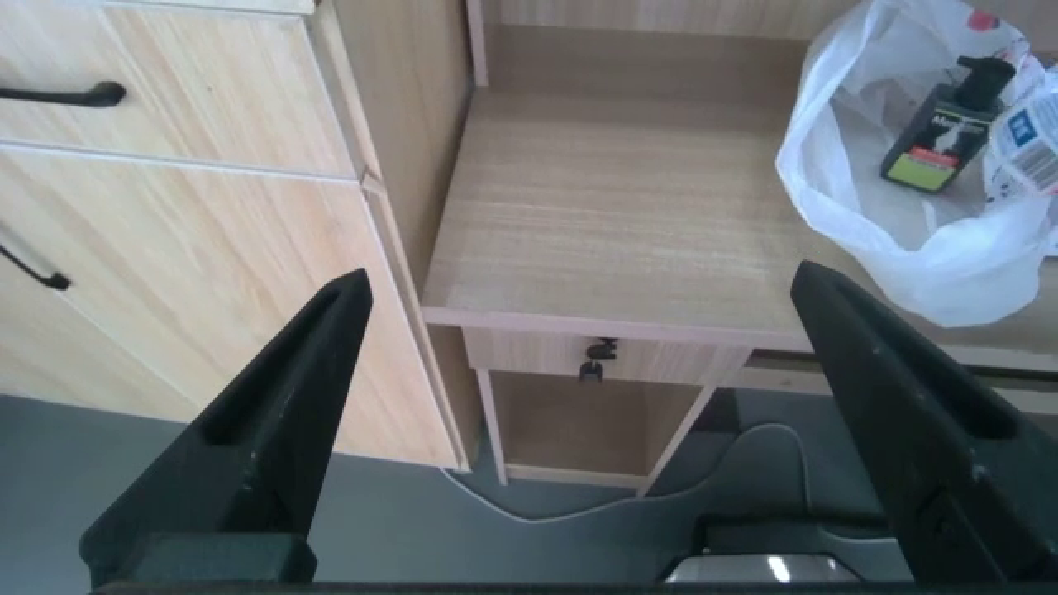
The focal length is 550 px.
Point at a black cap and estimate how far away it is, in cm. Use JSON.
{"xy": [994, 71], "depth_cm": 47.6}
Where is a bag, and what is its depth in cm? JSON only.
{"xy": [949, 247], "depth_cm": 41.6}
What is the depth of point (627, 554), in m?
1.034
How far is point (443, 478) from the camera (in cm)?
111.5
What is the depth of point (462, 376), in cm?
84.2
